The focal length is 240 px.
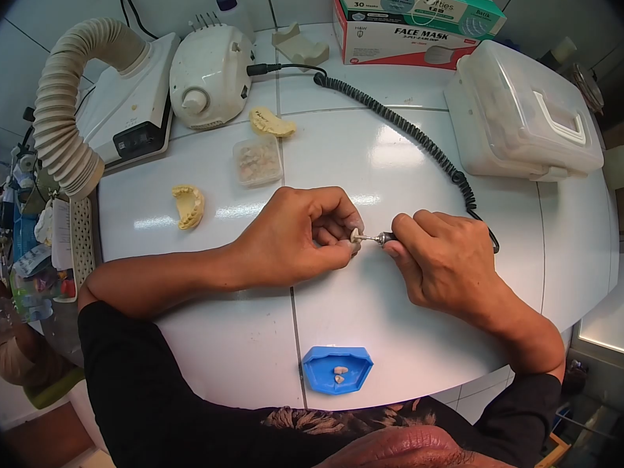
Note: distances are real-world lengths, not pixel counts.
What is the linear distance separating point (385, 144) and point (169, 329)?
0.390 m

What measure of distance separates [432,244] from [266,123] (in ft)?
0.748

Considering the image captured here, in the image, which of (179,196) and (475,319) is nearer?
(475,319)

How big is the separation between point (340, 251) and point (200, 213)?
0.170 metres

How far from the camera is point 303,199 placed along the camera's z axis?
201 millimetres

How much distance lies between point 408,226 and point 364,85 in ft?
0.684

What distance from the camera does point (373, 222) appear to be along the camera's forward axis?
0.884 feet

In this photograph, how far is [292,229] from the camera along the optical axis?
0.201 m

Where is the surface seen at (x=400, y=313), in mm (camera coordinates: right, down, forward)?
(105, 95, 264)

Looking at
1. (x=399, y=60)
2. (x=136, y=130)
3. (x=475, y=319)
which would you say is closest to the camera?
(x=475, y=319)

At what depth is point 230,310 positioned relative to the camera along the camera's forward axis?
0.279 metres

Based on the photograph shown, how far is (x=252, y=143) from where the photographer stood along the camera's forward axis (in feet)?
0.921

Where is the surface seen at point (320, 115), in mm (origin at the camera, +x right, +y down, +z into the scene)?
(10, -150, 281)

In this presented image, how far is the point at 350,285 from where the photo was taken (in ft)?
0.881

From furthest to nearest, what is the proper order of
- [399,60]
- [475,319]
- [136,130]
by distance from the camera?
[399,60], [136,130], [475,319]

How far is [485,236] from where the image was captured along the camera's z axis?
20.0 cm

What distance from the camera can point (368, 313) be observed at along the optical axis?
0.877 ft

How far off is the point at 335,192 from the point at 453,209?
6.43 inches

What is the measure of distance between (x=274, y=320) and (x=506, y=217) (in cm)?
34.3

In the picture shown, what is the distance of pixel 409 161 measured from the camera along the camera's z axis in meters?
0.271

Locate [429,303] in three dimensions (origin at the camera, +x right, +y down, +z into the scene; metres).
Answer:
(0.114, 0.068, 0.209)

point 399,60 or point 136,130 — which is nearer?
point 136,130
